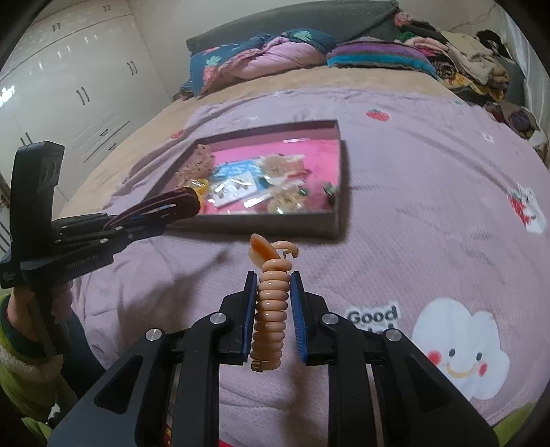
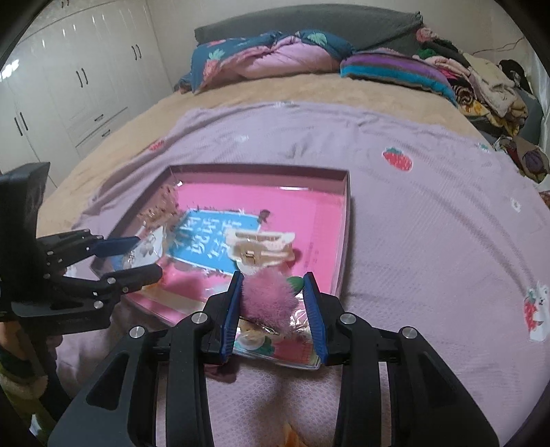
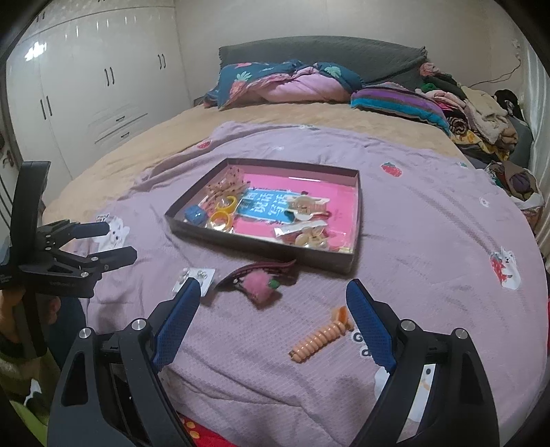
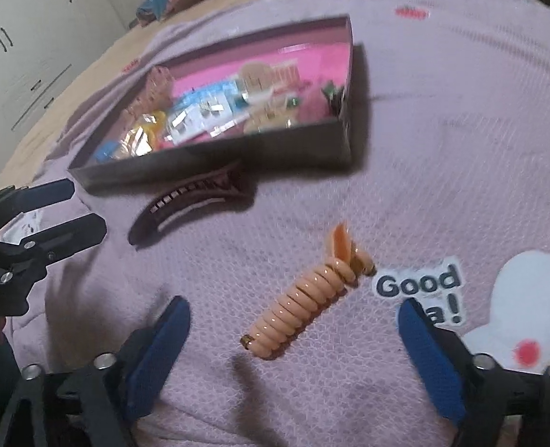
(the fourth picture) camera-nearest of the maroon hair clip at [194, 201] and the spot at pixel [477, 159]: spot at pixel [477, 159]
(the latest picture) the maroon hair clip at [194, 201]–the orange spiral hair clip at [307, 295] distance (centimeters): 11
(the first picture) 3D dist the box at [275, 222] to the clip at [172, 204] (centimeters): 11
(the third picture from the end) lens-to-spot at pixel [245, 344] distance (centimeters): 14
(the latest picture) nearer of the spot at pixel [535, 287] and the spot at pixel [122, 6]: spot at pixel [535, 287]
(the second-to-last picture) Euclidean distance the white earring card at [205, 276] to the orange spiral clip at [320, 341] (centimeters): 16
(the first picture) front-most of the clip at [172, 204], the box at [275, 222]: clip
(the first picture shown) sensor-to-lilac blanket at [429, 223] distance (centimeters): 19
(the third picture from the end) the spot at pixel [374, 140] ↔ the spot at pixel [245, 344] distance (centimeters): 40
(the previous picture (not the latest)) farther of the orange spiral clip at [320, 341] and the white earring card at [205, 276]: white earring card
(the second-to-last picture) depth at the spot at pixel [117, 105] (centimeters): 154
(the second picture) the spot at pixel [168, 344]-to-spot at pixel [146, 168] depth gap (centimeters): 33
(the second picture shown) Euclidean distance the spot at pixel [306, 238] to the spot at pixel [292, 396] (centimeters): 17
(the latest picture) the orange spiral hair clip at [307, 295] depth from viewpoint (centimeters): 14
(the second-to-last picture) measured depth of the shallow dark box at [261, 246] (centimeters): 28
